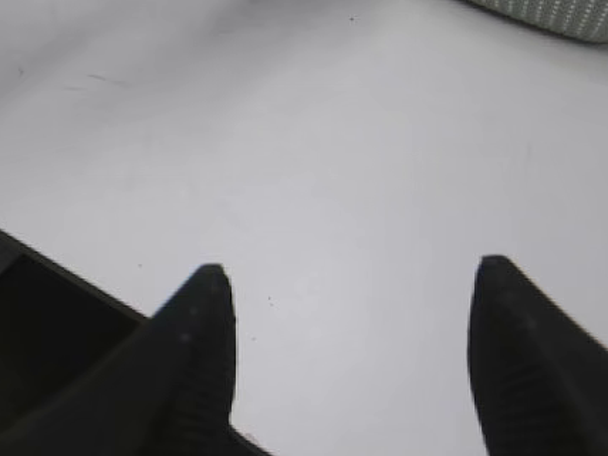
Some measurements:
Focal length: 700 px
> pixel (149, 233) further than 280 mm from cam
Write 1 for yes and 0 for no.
1
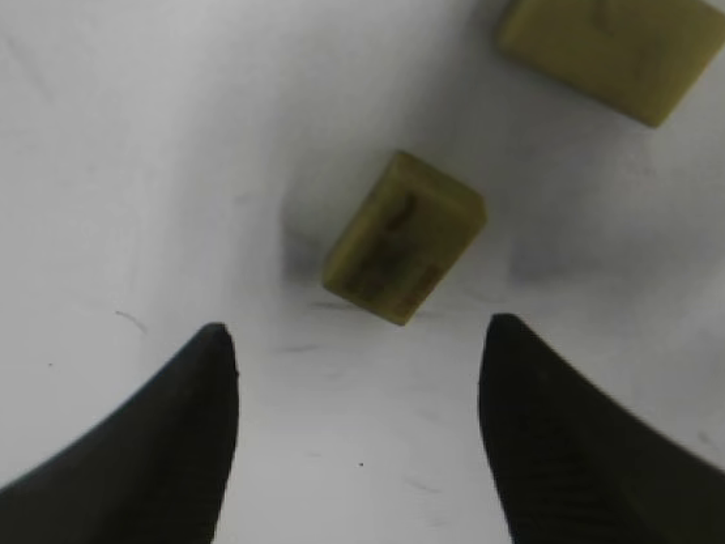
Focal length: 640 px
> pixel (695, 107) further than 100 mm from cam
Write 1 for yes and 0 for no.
1
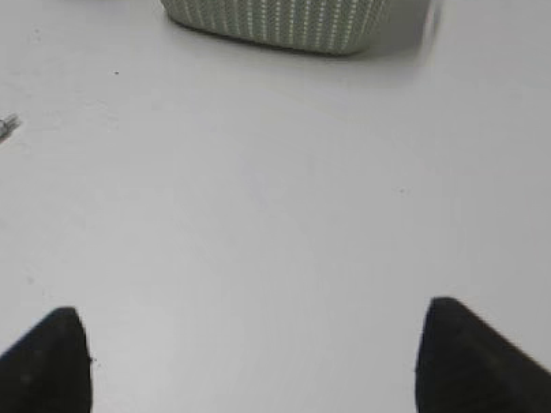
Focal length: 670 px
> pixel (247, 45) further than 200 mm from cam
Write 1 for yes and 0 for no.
1
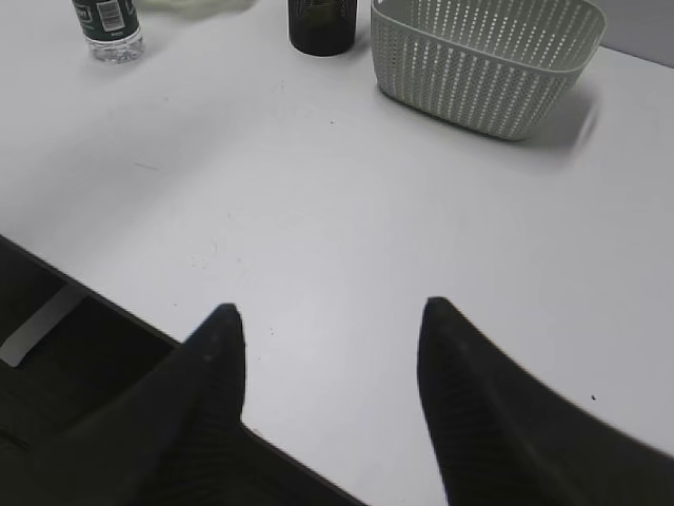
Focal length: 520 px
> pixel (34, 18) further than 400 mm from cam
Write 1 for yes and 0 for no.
1
